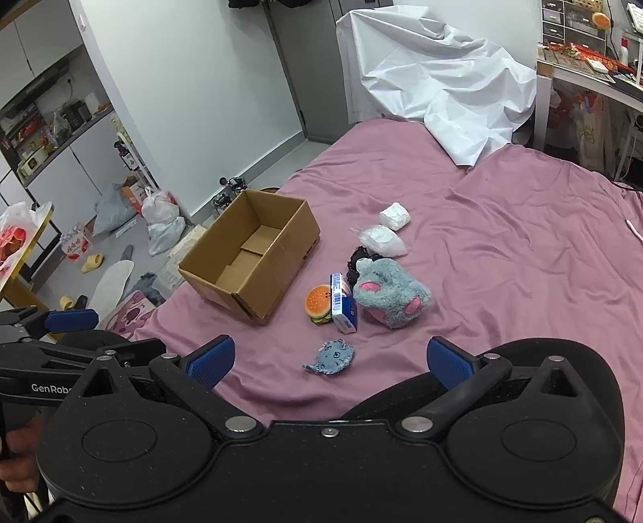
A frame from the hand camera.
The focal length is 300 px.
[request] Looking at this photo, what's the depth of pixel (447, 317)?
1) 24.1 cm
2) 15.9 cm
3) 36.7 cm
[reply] 3
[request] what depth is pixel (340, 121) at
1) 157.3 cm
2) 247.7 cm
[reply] 1
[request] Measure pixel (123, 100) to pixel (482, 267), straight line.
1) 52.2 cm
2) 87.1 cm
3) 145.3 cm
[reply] 3
